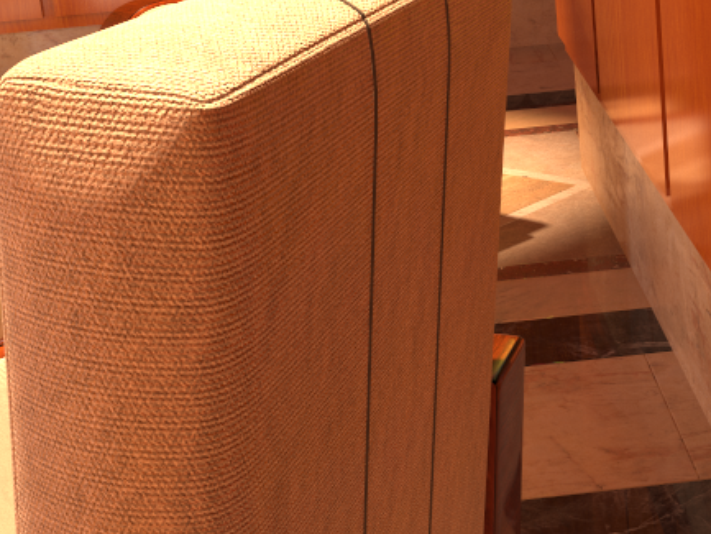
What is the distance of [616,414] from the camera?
246 cm

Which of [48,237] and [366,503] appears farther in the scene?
[366,503]

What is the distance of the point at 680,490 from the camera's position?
86.1 inches

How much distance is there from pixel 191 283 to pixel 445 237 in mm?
368

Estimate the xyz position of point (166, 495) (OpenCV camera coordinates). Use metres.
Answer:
(-0.09, 0.10, 0.70)

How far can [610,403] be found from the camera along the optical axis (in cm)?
250

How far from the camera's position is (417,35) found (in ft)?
2.89

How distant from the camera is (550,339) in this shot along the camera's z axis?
280 cm

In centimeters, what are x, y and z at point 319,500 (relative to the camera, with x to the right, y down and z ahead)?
(-2, 13, 82)

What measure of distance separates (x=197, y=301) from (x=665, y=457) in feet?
5.72

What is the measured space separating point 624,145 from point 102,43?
2.44m

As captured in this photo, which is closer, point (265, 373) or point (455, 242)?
point (265, 373)

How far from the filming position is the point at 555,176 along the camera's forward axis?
3.86 meters

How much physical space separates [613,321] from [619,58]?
523mm

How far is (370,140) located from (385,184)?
45 mm

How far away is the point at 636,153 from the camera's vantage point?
9.04 ft

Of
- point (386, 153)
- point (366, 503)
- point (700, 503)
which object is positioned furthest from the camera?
point (700, 503)

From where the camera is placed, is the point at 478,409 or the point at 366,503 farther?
the point at 478,409

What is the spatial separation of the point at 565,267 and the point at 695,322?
79 centimetres

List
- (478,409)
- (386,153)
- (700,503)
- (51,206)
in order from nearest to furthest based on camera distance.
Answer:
(51,206) < (386,153) < (478,409) < (700,503)

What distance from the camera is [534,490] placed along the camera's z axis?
2.24m

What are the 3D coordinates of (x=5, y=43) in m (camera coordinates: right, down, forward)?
(-1.35, -0.87, 5.72)

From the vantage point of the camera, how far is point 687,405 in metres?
2.46
